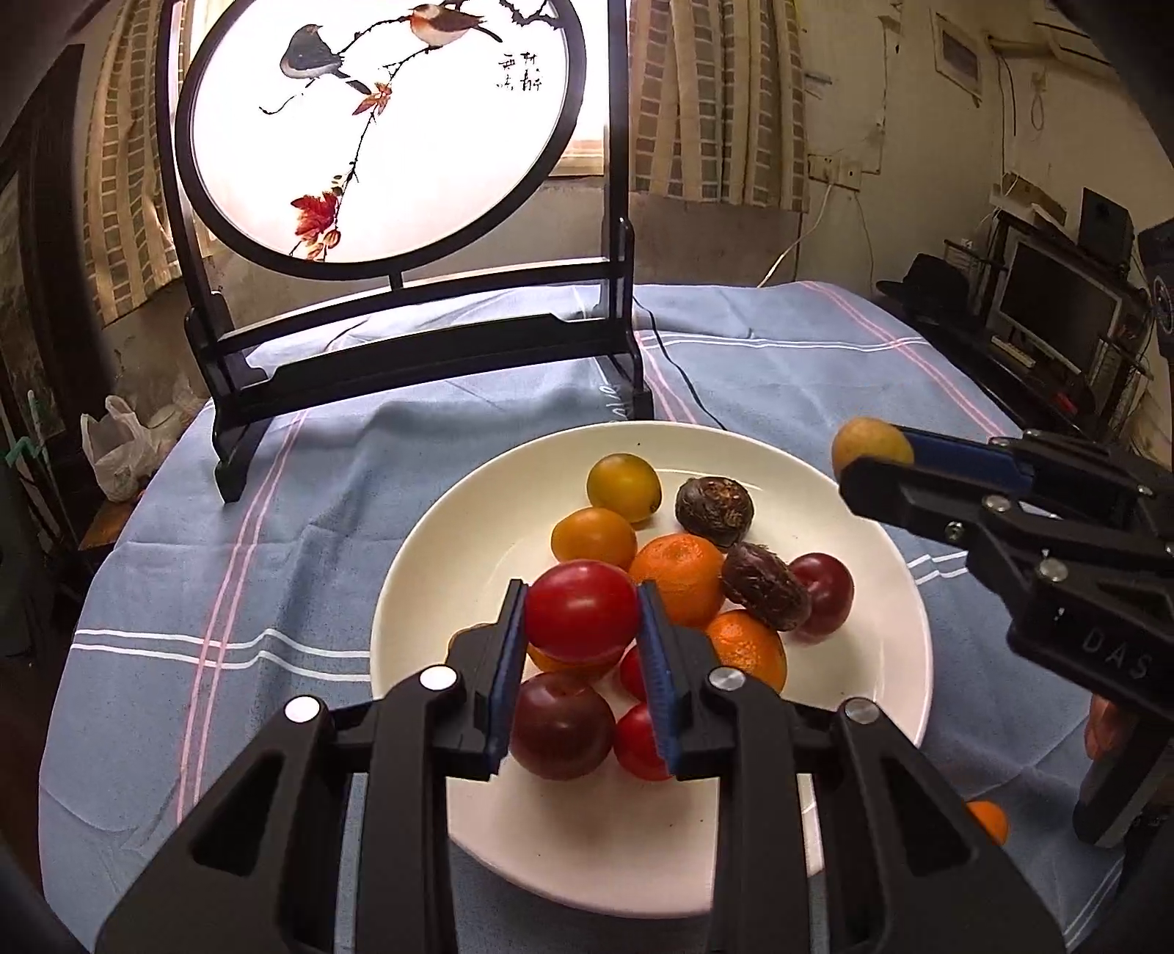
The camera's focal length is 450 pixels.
### Which object has the greater depth, the smooth red fruit at [582, 610] or the blue-clothed table at [793, 353]? Return JSON.
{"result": "blue-clothed table"}

### Would you say the smooth red fruit at [582, 610] is wider than 4.6 cm? Return JSON.
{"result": false}

### please estimate depth for the plate at [412, 588]
(Unit: centimetres) Roughly is fine. Return JSON.
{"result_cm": 20}

